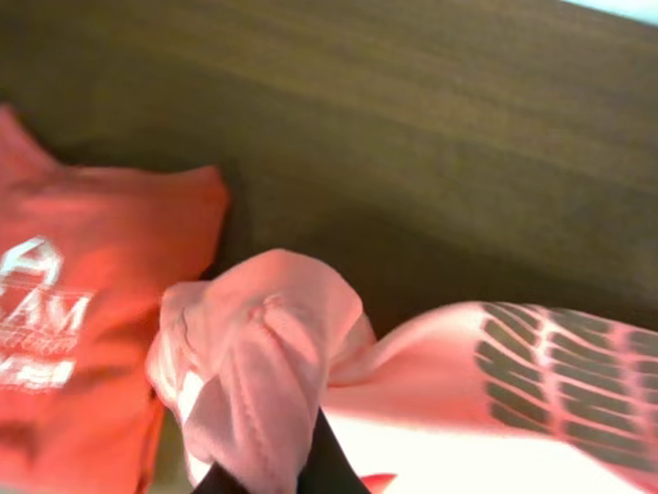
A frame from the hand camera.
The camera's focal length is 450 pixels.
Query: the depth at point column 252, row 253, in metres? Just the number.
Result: 0.346
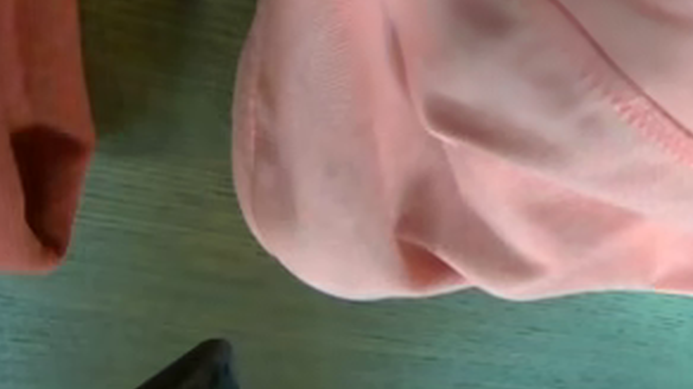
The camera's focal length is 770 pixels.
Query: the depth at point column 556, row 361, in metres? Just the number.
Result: 0.221
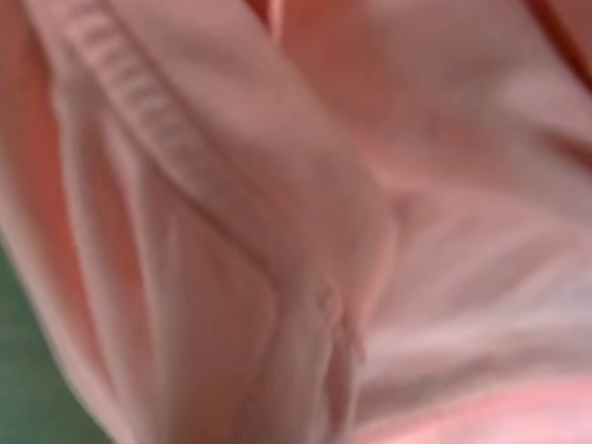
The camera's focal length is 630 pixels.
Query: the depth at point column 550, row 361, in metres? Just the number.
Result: 0.124
